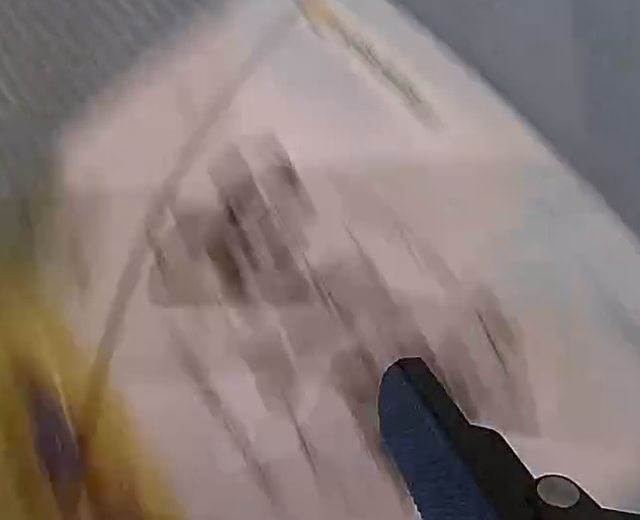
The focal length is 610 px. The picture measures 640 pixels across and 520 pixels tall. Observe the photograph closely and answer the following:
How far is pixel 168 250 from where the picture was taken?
158 mm

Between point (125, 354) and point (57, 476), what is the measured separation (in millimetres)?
40

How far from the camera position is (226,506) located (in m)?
0.141

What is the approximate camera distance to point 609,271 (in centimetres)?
13.7

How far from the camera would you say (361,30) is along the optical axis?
16.3cm

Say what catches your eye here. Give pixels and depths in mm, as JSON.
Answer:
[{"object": "blurred book", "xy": [356, 242], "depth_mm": 150}]

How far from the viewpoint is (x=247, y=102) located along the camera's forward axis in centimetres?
16.4

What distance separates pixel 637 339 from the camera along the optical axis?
0.435ft

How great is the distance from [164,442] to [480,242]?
92mm

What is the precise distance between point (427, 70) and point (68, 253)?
0.113 m

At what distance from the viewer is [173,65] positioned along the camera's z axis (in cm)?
17.2

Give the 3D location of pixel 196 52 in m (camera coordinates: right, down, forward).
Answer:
(-0.035, -0.062, 0.171)

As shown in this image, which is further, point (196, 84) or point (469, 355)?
point (196, 84)

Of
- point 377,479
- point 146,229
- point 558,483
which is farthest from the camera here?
point 146,229

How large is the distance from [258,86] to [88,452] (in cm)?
11.1

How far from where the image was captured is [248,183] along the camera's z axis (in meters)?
0.159

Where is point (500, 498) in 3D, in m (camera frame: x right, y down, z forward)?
(0.027, 0.033, 0.079)
